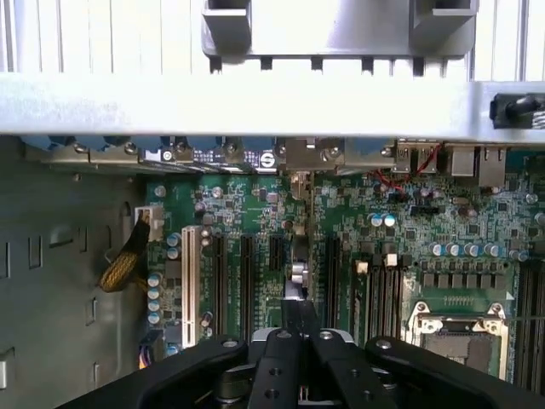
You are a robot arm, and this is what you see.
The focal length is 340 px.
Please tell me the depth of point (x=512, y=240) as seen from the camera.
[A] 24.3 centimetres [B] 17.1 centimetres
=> A
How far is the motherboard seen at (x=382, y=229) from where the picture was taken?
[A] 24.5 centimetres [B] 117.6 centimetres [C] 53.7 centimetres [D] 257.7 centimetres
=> A
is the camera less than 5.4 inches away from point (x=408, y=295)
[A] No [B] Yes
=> A
